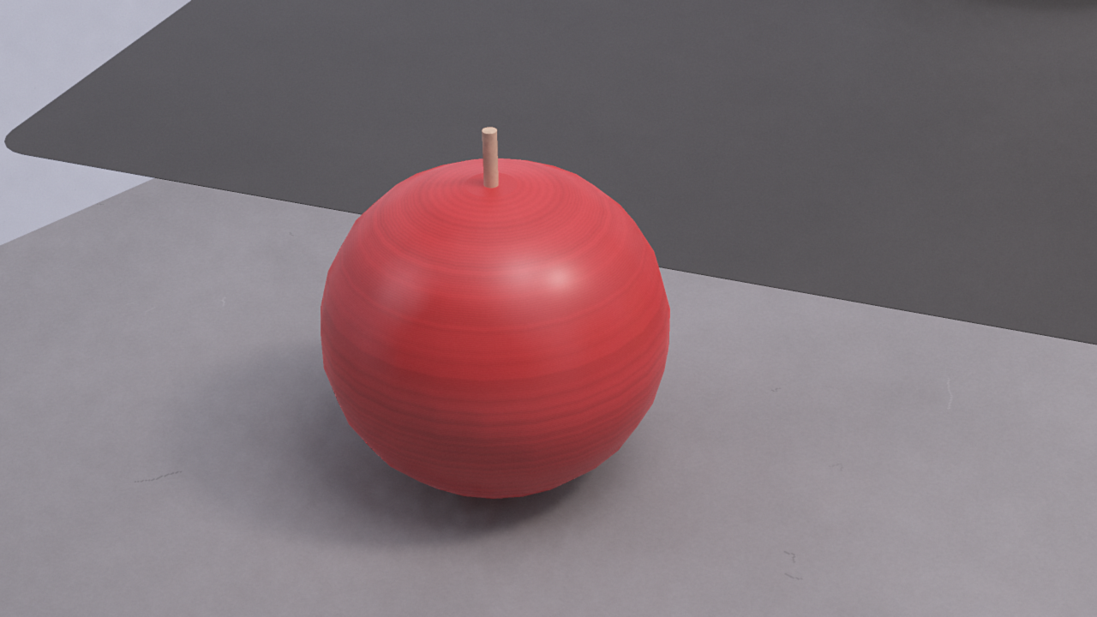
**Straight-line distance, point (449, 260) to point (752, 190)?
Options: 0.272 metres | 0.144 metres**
0.144 metres

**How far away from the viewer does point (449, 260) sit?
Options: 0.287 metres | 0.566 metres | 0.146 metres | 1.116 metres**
0.287 metres

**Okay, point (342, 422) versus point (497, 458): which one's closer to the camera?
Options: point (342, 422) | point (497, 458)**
point (497, 458)

